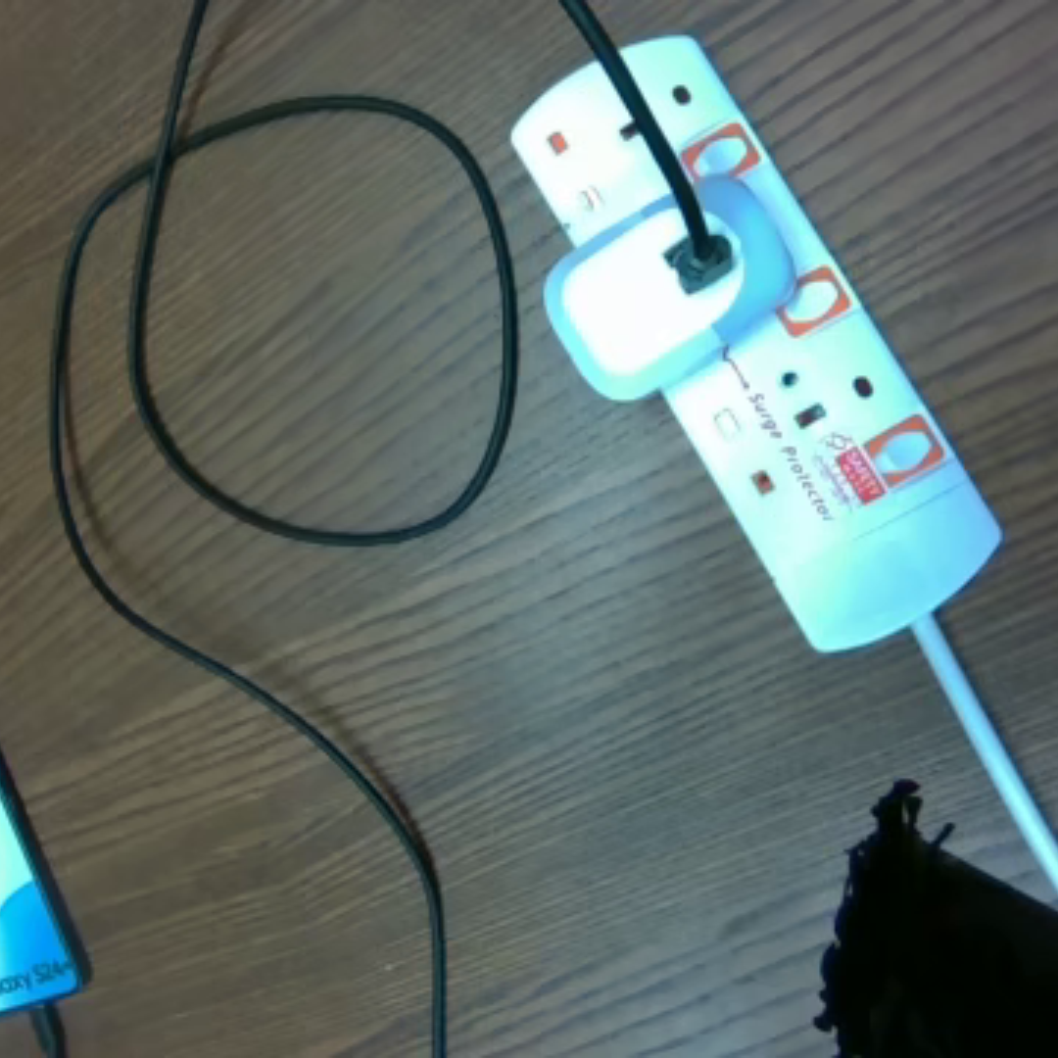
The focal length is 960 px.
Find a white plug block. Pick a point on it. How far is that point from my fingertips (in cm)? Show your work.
Where the fingertips would meet: at (389, 875), depth ≈ 9.5 cm
White plug block: at (821, 442), depth ≈ 29.5 cm
Forward = object depth - fingertip depth = 29.5 - 9.5 = 20.0 cm
Right of the fingertips ≈ 13.4 cm
Down from the fingertips ≈ -6.0 cm
Total distance = sqrt(forward^2 + right^2 + down^2) = sqrt(20.0^2 + 13.4^2 + (-6.0)^2) = 24.8 cm
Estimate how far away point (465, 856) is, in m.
0.383
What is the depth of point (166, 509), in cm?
41.6
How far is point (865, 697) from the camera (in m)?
0.323
